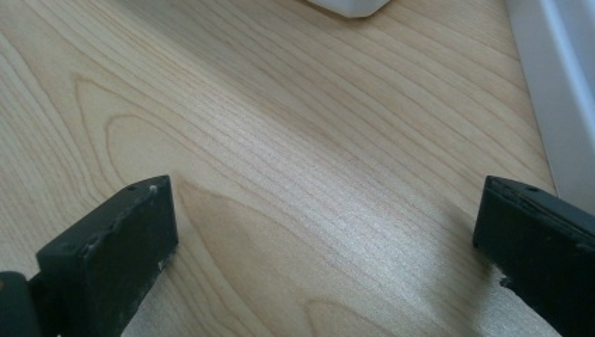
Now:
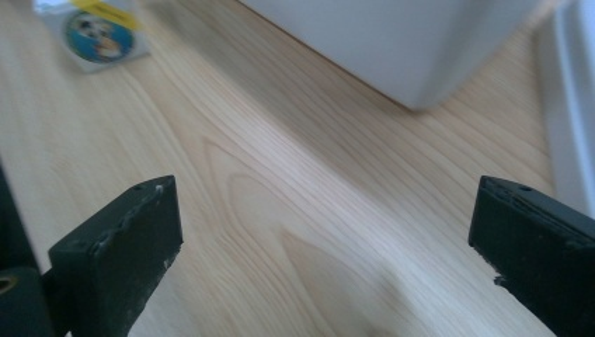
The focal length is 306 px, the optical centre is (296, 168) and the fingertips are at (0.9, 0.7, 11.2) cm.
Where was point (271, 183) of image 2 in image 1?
[166, 121]
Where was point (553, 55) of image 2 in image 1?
out of view
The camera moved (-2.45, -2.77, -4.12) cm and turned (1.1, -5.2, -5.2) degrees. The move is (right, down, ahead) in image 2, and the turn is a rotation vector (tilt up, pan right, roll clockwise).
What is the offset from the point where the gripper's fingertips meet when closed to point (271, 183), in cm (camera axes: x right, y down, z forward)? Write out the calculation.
Same point in image 1: (166, 121)
Lens distortion: small
Without the rotation = (166, 121) rotated by (-1.1, 5.2, 5.2) degrees = (202, 118)
Disparity in x = 202 - 271 = -69 px
Pixels from centre = 202 - 296 = -94 px
Depth = (focal length · move right - pixels from centre · move ahead) / disparity = (306 · (-2.45) - (-94) · (-4.12)) / (-69) = (-749.7 - 387.28) / (-69) = -1136.98 / (-69) = 16.5 cm
Right of the camera = (x - centre x) · depth / focal length = (271 - 296) · 16.5 / 306 = -1.3 cm
Down from the camera = (y - centre y) · depth / focal length = (183 - 168) · 16.5 / 306 = 0.8 cm
Offset = (right, down, depth) - fingertips = (-1.3, 0.8, 16.5) - (0.9, 0.7, 11.2) = (-2.2, 0.1, 5.3) cm
Between the fingers? no
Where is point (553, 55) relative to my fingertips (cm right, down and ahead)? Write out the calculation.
Same point in image 1: out of view, so can't triangulate
Depth by eye ≈ 18.1 cm
Right of the camera = (x - centre x) · depth / focal length = (553 - 296) · 18.1 / 306 = 15.2 cm
Down from the camera = (y - centre y) · depth / focal length = (55 - 168) · 18.1 / 306 = -6.7 cm
Offset = (right, down, depth) - fingertips = (15.2, -6.7, 18.1) - (0.9, 0.7, 11.2) = (14.3, -7.4, 6.9) cm
Between the fingers? no
